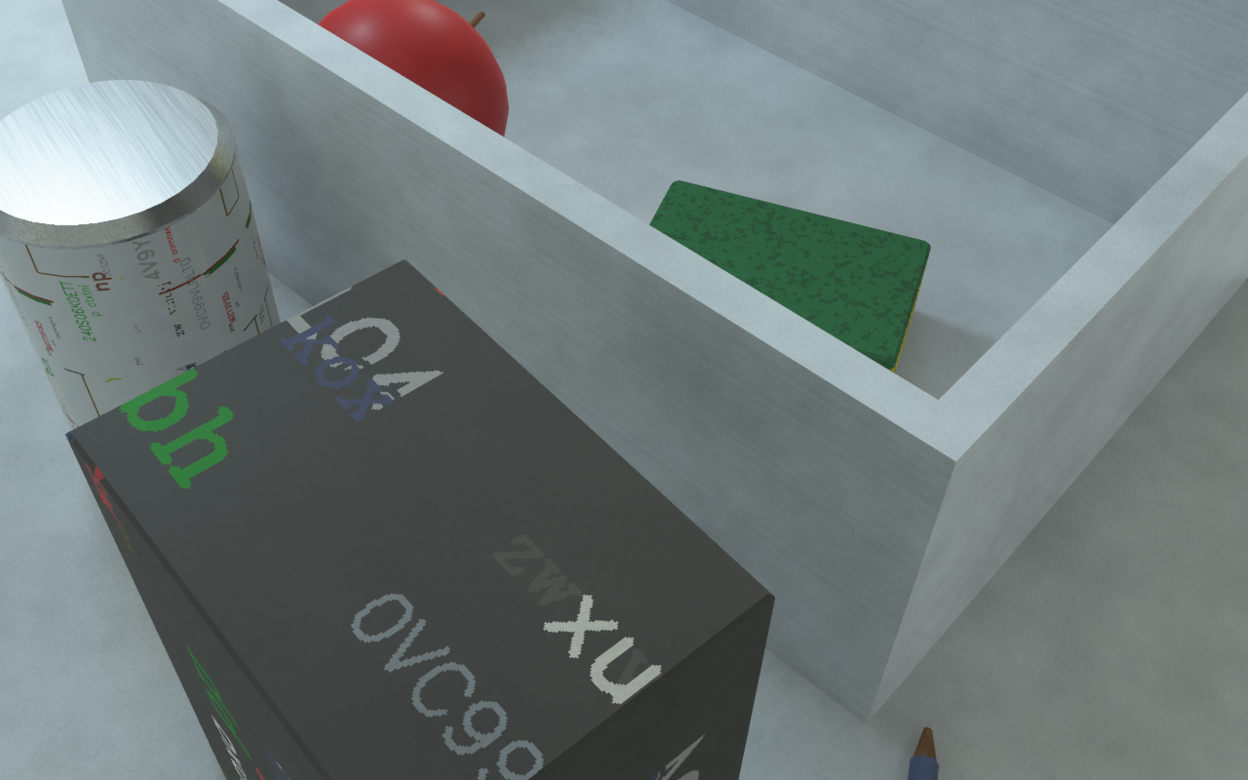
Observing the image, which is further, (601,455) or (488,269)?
(488,269)

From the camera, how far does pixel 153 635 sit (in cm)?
38.2

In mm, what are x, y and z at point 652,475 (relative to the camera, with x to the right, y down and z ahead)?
(8, 25, 373)

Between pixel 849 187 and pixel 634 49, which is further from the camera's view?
pixel 634 49

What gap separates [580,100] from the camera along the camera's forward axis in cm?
56.2

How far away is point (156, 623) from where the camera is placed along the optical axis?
9.36 inches

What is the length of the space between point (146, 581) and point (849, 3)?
42.2cm

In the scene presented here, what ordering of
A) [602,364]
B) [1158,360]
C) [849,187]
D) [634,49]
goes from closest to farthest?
[602,364], [1158,360], [849,187], [634,49]

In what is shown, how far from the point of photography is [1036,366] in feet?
0.981

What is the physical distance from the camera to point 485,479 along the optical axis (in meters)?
0.196

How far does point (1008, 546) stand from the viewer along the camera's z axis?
0.396m

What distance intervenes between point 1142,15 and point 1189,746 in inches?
10.00

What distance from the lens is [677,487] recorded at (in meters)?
0.367

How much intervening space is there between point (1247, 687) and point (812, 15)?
12.88 inches

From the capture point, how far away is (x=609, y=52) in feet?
1.928

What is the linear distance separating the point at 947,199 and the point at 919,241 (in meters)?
0.078

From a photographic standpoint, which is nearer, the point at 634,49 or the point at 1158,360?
the point at 1158,360

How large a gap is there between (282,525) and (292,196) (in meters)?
0.268

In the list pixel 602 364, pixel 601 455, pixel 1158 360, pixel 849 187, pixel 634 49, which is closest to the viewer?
pixel 601 455

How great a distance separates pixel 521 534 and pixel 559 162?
1.190 feet

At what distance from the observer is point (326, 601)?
18.1cm

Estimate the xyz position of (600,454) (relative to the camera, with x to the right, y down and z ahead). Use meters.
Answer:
(-0.004, 0.010, 0.200)

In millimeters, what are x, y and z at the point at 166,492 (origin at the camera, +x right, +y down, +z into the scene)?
(-69, 15, 193)
